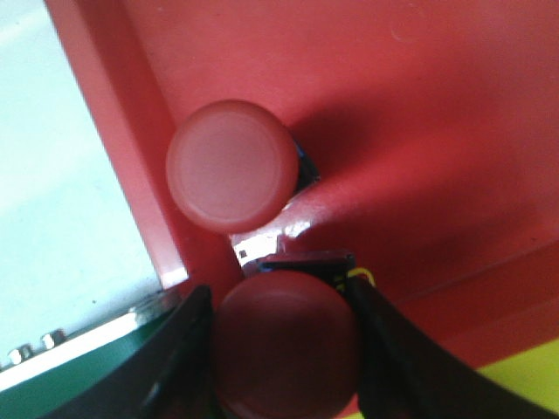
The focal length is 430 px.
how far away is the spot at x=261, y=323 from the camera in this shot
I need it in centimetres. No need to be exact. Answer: 9
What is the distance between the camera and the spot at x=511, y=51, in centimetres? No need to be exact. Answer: 17
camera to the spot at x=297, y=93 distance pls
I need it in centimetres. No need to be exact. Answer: 18
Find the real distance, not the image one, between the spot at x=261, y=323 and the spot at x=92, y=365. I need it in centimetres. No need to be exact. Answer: 6
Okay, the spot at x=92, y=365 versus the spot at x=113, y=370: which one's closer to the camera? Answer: spot at x=113, y=370
